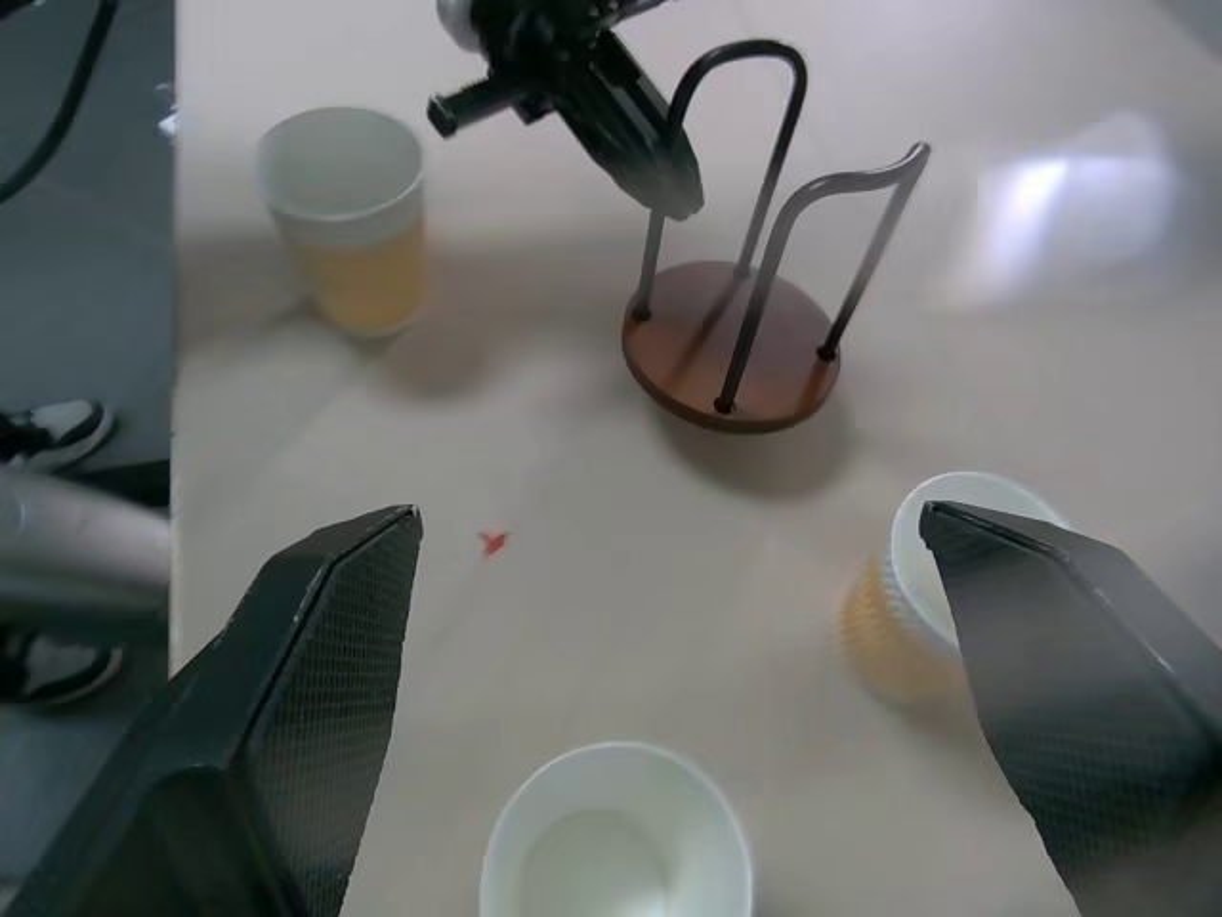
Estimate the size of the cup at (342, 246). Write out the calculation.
Physical size ≈ 10.1 cm
Edge pixels: (339, 107), (344, 329)
Apparent size = sqrt((344 - 339)^2 + (329 - 107)^2) = 222 px
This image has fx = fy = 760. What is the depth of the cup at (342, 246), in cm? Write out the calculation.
Distance = focal length * physical size / apparent size = 760 * 10.1 / 222 = 34.6 cm
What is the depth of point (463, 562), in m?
0.329
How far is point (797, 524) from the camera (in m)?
0.356
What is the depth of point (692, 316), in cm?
40.1
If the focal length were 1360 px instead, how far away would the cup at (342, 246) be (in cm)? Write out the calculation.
Distance = focal length * physical size / apparent size = 1360 * 10.1 / 222 = 61.9 cm
